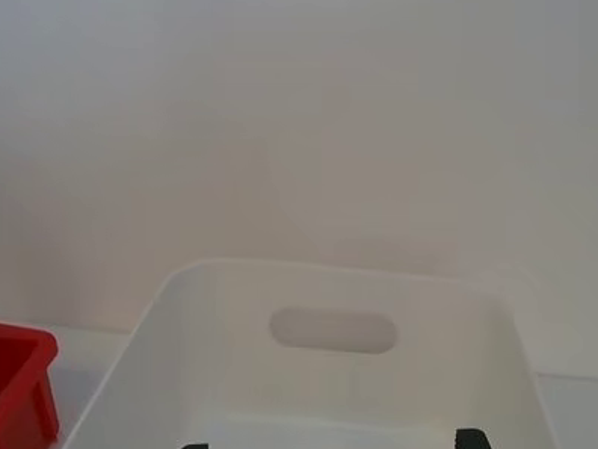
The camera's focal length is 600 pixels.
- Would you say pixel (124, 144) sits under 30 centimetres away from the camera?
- no
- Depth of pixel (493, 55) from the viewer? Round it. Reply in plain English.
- The z-distance from the camera to pixel (493, 55) is 34 centimetres.
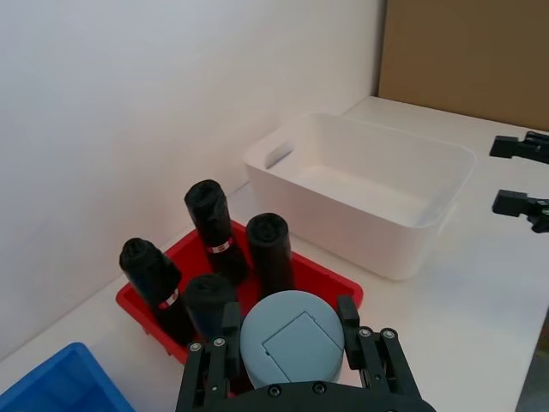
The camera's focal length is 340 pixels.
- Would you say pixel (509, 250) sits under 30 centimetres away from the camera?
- no
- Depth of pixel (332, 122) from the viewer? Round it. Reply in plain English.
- The z-distance from the camera to pixel (332, 122) is 59 centimetres.
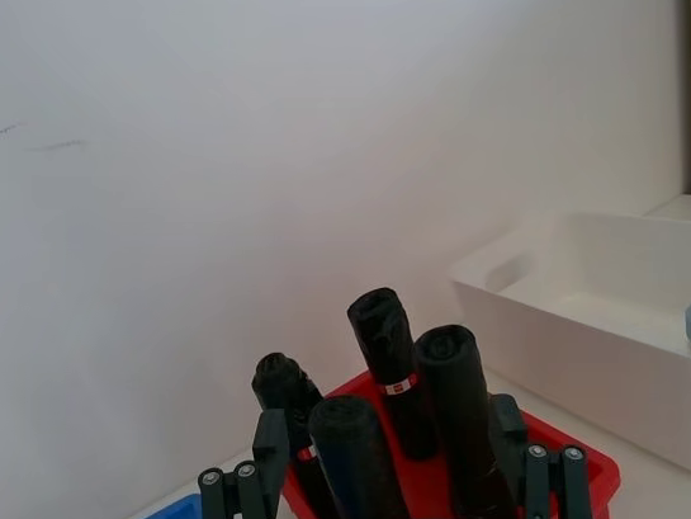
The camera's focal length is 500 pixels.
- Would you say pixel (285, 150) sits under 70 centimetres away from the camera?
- yes
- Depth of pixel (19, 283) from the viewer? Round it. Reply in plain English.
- The z-distance from the camera to pixel (19, 283) is 42 centimetres.
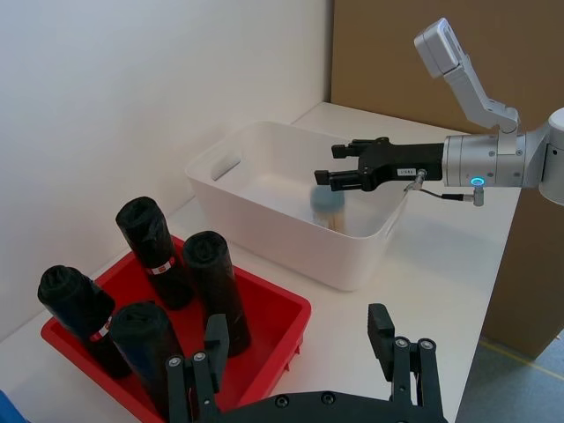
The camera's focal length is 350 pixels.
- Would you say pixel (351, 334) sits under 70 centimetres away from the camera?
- yes
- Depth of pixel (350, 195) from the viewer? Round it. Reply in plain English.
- The z-distance from the camera to pixel (350, 195) is 59 centimetres.
